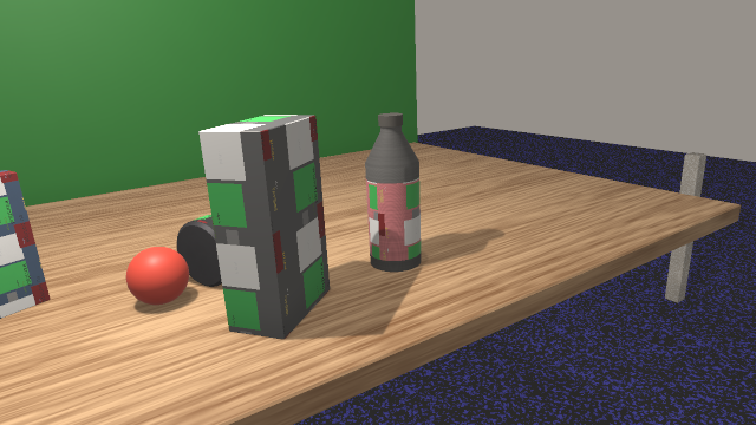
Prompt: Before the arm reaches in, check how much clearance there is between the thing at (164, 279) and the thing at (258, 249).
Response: Around 84 mm

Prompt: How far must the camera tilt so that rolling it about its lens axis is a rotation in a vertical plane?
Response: Around 18°

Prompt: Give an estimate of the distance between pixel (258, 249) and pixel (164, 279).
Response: Around 149 mm

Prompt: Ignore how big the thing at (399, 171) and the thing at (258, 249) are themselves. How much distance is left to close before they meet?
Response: Around 78 mm

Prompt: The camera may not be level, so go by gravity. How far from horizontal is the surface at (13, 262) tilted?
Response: Around 90°

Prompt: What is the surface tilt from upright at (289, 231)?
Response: Around 0°

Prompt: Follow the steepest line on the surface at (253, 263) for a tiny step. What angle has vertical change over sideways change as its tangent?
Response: Around 90°

